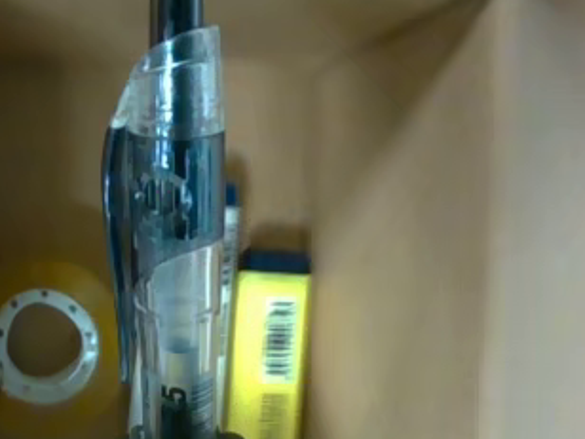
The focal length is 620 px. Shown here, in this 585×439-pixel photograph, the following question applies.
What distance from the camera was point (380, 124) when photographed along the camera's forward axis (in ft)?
0.612

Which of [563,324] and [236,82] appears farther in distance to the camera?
[236,82]

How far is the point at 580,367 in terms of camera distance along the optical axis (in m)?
0.201

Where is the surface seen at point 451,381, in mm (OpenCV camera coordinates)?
(37, 39, 155)

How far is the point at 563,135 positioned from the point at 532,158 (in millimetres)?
24

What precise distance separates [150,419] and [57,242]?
0.135 m

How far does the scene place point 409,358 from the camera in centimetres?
17.1

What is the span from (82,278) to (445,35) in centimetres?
12.8

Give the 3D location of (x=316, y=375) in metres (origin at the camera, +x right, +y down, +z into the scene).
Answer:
(0.008, 0.056, 0.223)

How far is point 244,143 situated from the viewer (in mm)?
222

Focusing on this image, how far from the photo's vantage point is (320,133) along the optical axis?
0.224 m

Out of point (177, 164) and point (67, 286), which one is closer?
point (177, 164)

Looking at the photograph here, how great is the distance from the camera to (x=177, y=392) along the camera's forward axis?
0.259 ft

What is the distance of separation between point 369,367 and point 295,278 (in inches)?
1.66

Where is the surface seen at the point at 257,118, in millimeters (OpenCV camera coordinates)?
(-14, -36, 224)

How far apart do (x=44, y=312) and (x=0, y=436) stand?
46 millimetres

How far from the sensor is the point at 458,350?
15.4 centimetres

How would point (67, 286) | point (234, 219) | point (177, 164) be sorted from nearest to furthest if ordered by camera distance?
1. point (177, 164)
2. point (67, 286)
3. point (234, 219)

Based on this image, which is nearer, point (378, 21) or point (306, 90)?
point (378, 21)

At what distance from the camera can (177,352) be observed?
0.079m

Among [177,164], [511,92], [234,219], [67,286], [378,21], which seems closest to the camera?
[177,164]

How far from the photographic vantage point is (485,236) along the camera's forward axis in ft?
0.485

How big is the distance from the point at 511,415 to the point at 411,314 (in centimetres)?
3.4
